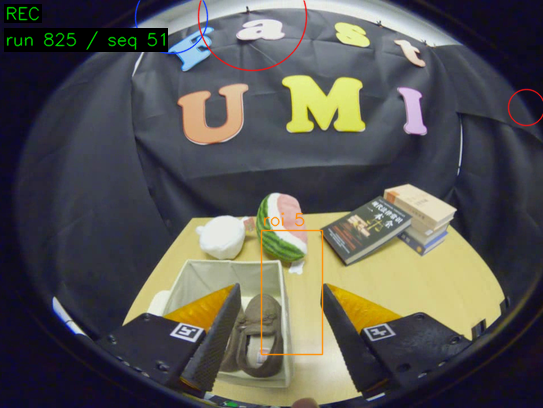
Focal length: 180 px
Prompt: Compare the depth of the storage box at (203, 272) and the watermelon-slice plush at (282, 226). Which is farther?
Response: the watermelon-slice plush

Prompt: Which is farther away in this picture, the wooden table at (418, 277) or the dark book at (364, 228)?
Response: the dark book

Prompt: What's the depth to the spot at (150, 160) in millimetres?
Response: 768 millimetres

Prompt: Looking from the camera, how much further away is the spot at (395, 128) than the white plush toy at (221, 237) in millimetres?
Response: 126 millimetres

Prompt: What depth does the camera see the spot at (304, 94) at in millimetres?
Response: 616 millimetres

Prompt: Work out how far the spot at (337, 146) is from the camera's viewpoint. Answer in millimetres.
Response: 697 millimetres

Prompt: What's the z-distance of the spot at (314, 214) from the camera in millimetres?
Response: 749 millimetres

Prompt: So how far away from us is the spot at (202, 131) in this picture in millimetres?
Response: 706 millimetres

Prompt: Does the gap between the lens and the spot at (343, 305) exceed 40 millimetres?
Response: yes

